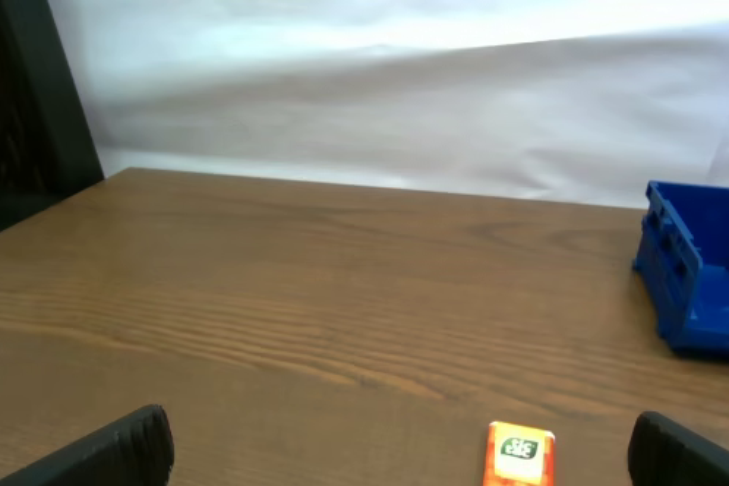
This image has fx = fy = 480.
What lateral correction lines the TCP up with the orange box near (520, 473)? Answer in mm. Answer in JSON. Use signs: + is right.
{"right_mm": 63}

how far in front of the tool tip is the orange box near (520, 473), along the approach
Answer in mm. Answer in JSON.
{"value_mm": 113}

Vertically, in the tool's frame, how far is it from the tool tip's line to the orange box near (520, 473)? Answer in mm. Answer in JSON. Use signs: + is up.
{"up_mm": -142}

